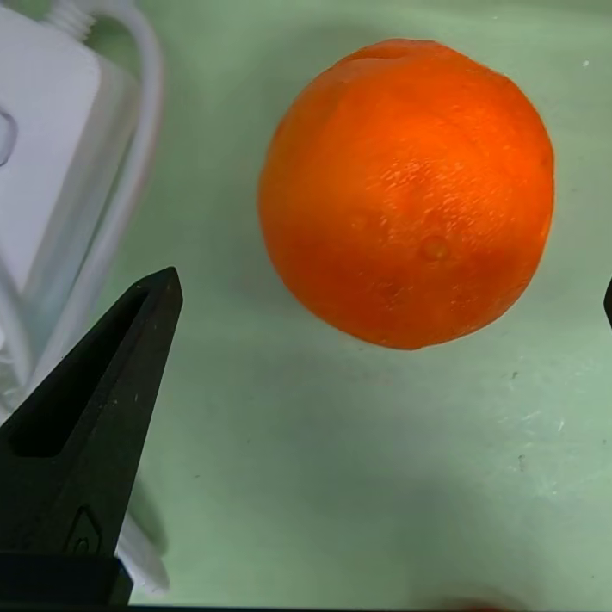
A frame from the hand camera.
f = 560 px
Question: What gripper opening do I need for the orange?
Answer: 7.1cm.

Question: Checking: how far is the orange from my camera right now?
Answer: 12.2cm.

